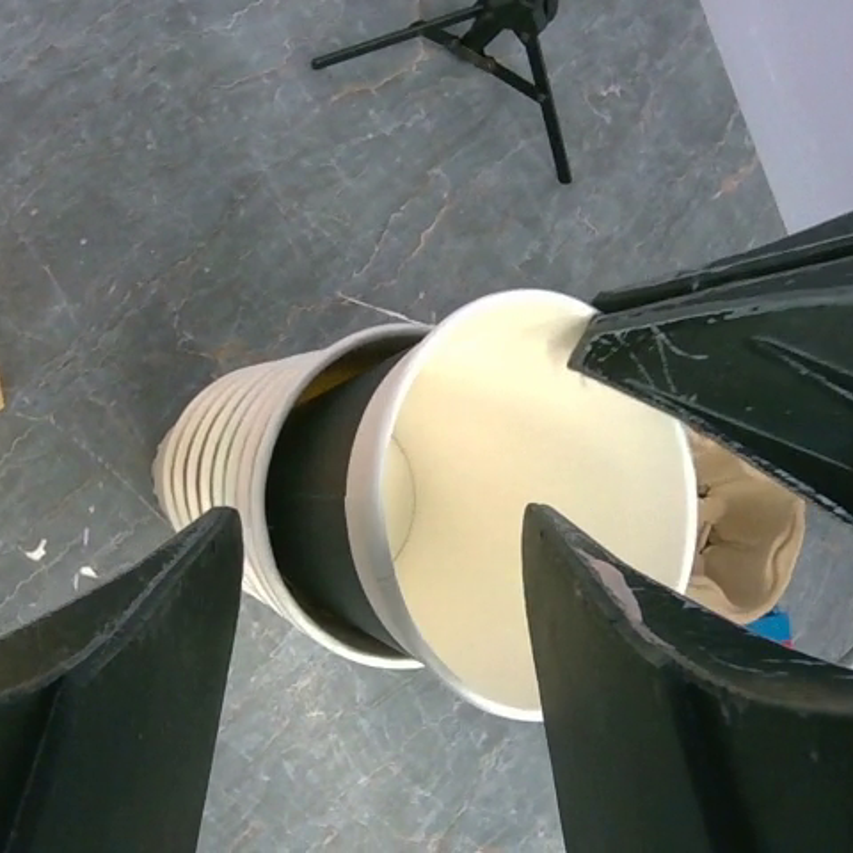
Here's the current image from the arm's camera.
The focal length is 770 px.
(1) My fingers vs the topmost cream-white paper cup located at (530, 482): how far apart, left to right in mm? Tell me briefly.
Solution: I'd say 39 mm to the right.
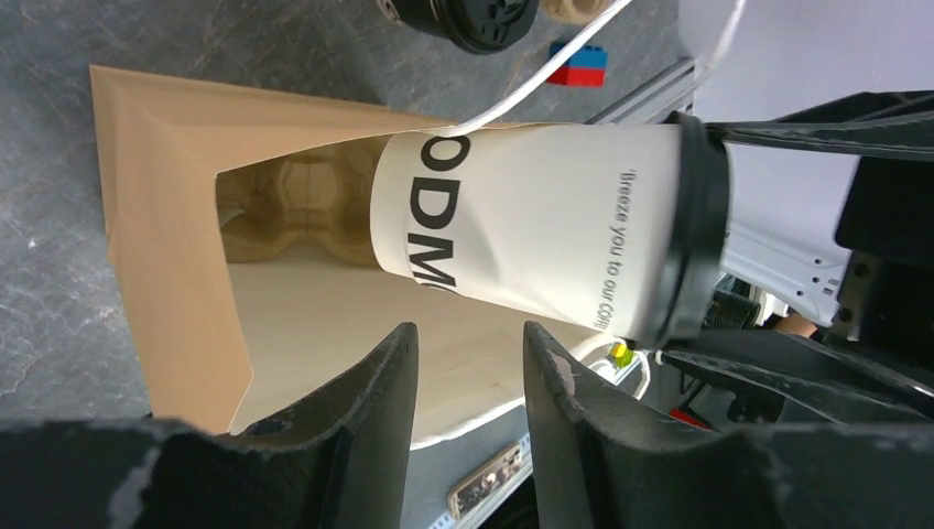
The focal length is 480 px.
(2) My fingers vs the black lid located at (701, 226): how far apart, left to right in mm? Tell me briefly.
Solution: I'd say 69 mm to the right.
